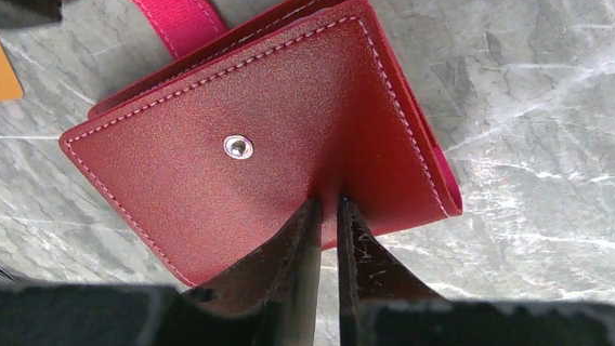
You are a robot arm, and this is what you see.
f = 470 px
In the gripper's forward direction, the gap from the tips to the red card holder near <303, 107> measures 0.9 cm.
